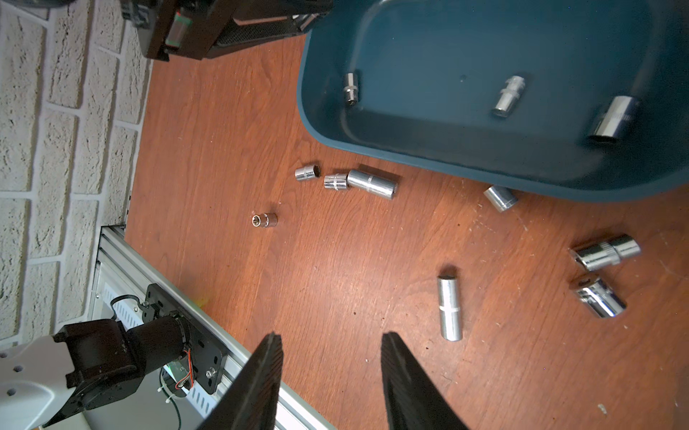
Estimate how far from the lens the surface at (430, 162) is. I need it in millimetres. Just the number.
159
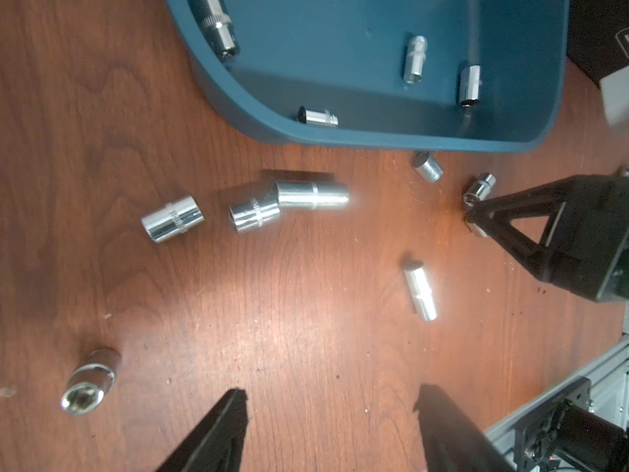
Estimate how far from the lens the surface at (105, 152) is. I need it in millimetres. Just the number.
137
